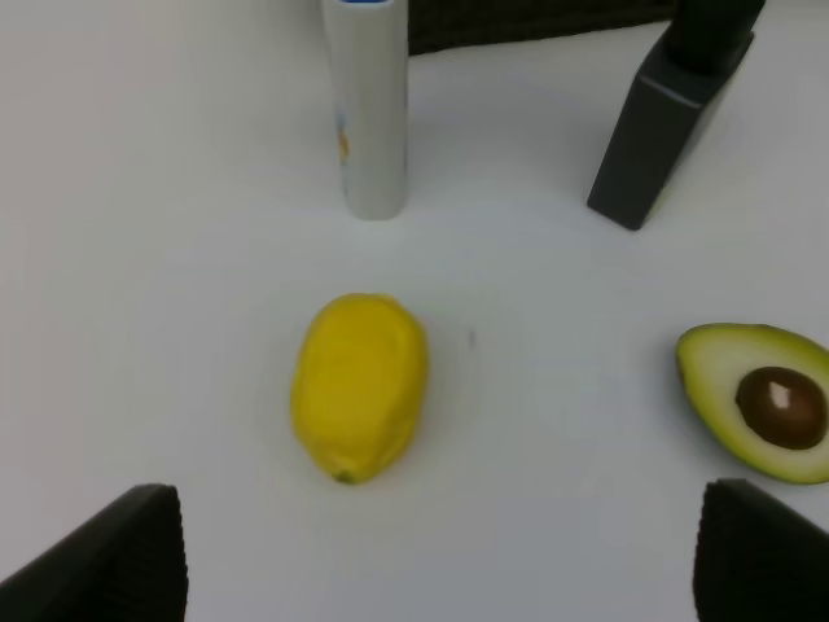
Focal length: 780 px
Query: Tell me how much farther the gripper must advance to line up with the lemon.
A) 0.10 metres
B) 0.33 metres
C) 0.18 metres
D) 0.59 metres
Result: C) 0.18 metres
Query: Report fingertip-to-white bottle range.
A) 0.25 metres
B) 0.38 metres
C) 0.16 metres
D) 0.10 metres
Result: A) 0.25 metres
